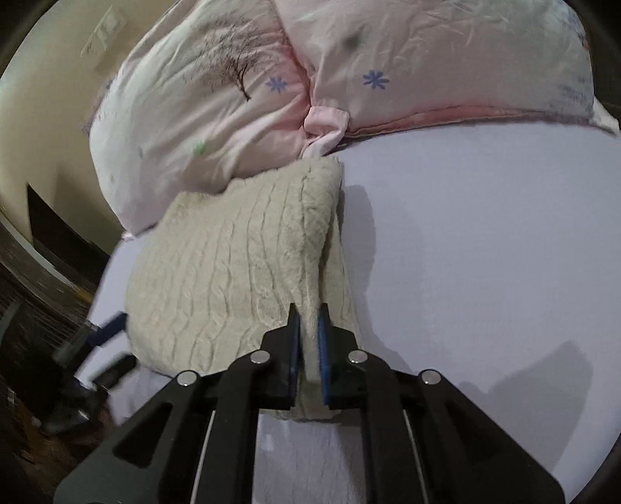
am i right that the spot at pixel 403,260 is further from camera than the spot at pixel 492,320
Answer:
yes
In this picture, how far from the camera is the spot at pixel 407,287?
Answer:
about 14.1 cm
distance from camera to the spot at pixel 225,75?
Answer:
about 22.7 cm
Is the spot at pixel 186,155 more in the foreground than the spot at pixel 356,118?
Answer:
no
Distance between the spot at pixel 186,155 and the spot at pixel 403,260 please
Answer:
about 31.9 cm
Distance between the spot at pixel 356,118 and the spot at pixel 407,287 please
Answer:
about 20.9 cm
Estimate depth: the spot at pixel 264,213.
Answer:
about 16.4 cm
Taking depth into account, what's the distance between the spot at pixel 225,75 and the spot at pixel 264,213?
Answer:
about 22.3 cm
